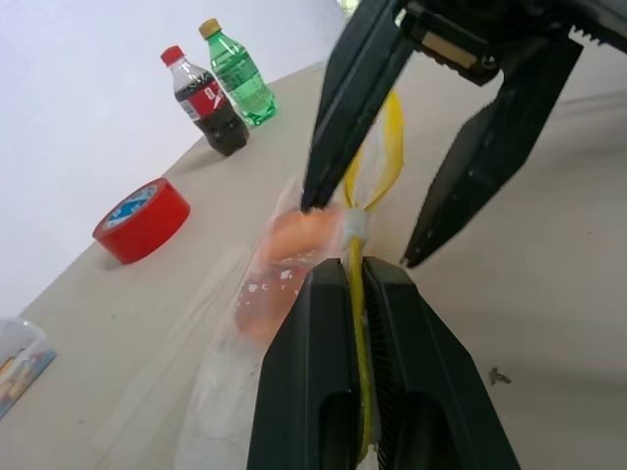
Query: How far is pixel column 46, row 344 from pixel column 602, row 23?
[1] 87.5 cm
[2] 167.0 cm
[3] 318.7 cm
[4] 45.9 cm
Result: [4]
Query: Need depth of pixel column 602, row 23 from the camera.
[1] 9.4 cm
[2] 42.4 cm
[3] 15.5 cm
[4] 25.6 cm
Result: [1]
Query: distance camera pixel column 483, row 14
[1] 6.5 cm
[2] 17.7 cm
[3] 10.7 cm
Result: [3]
